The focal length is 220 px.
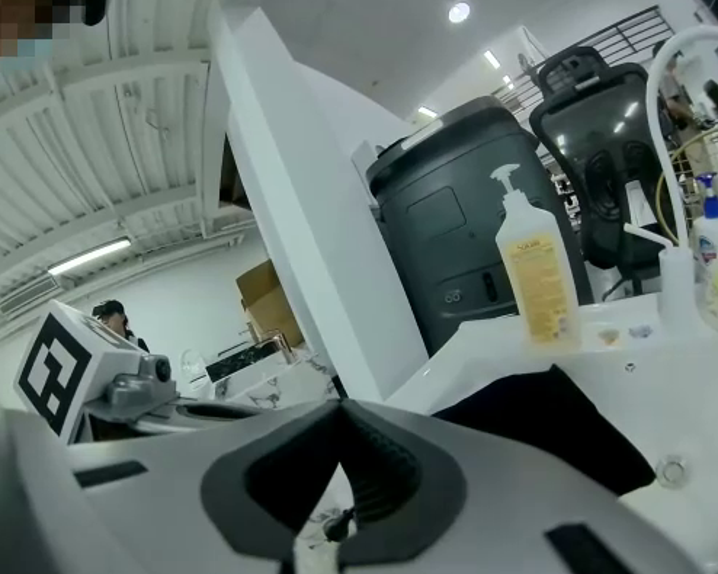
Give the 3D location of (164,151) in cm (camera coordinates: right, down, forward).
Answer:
(-194.8, -141.7, 155.6)

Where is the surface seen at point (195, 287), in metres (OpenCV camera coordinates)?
(-2.818, -0.016, 3.215)

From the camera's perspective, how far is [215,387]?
0.845m

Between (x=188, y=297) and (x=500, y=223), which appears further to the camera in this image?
(x=188, y=297)

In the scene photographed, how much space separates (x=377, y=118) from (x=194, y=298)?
13.271 feet

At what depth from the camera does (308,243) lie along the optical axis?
0.594 m

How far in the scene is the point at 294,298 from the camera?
60.06 inches

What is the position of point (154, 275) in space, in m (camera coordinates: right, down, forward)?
(-3.476, -0.227, 2.868)

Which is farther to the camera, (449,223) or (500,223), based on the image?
(449,223)

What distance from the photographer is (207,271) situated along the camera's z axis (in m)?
3.373

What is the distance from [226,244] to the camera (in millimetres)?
3615

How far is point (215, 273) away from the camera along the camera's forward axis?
3441mm

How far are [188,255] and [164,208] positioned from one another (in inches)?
47.01

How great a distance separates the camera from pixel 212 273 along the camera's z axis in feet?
11.203

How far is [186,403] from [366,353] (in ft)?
1.620

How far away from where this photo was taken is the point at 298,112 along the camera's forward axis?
620 mm

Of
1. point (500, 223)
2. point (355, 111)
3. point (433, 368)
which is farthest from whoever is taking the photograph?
point (355, 111)

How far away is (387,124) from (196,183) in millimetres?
2650

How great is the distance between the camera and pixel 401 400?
1.147 ft

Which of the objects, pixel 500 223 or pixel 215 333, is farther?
pixel 215 333

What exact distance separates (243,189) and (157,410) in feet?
10.921

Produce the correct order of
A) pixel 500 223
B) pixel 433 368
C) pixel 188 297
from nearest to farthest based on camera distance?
1. pixel 433 368
2. pixel 500 223
3. pixel 188 297

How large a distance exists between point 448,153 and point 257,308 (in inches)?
61.43
